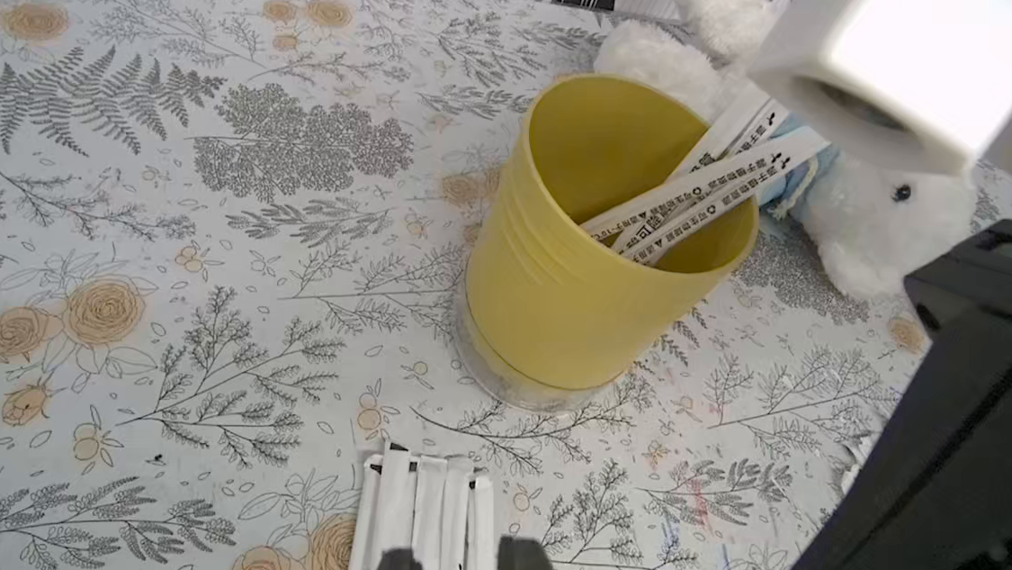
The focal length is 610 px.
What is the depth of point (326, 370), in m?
0.35
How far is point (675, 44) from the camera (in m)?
0.51
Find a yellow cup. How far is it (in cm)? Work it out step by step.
Position in the image: (565, 312)
Edges: (507, 162), (664, 329)
Span in pixels = √((664 − 507)² + (329 − 162)²) = 229 px
Actual span ≈ 10.0 cm
Distance from the camera = focal length × actual span ÷ span in pixels = 610 × 10.0 ÷ 229 = 26.6 cm
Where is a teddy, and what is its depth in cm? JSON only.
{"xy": [883, 221], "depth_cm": 44.7}
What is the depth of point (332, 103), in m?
0.47
